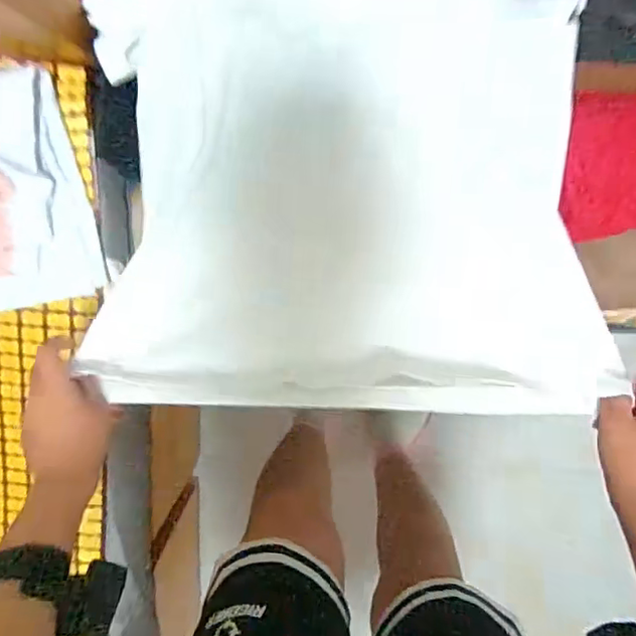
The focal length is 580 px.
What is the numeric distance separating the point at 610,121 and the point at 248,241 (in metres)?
0.409

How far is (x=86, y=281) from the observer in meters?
0.674

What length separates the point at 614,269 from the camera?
67.9cm

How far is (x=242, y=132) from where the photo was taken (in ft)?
1.780

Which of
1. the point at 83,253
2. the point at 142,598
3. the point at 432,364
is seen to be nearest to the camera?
the point at 432,364

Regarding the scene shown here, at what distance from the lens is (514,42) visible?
1.857ft

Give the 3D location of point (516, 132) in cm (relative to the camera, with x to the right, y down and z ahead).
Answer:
(20.0, -18.8, 57.7)

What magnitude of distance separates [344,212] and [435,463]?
1.987 feet

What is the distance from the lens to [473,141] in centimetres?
58.8

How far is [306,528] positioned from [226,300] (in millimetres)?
296

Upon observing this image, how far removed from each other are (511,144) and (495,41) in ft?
0.343

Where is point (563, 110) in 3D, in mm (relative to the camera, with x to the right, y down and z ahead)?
(239, -203, 559)

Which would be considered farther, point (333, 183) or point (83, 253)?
point (83, 253)

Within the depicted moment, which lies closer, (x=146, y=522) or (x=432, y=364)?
(x=432, y=364)

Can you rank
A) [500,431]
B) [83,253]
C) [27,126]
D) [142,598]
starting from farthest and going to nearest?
1. [500,431]
2. [142,598]
3. [83,253]
4. [27,126]

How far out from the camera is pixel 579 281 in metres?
0.535

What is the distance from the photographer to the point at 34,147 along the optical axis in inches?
23.60

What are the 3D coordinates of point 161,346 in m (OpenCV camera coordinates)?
(-0.146, 0.025, 0.545)

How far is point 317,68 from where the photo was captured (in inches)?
22.27

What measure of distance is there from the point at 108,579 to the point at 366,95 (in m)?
0.489

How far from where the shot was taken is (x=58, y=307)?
0.681 metres

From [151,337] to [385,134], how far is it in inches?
12.13

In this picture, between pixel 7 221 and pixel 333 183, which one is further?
pixel 7 221
